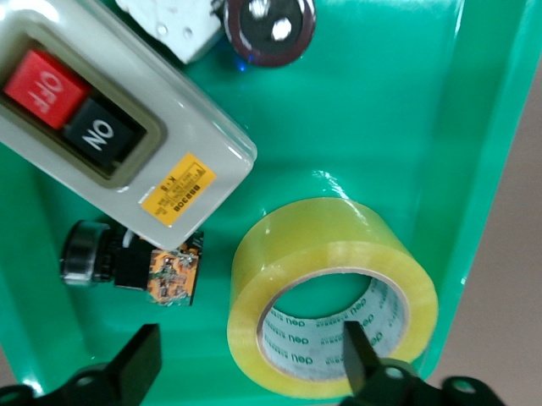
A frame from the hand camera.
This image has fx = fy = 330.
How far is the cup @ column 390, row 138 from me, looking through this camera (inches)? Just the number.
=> Can't see any cup
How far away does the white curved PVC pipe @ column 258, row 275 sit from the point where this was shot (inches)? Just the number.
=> Not in this picture
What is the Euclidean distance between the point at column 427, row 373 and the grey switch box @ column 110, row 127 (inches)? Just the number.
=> 9.6
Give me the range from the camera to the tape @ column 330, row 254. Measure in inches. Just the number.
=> 5.9
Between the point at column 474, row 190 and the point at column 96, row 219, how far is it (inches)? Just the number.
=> 7.8
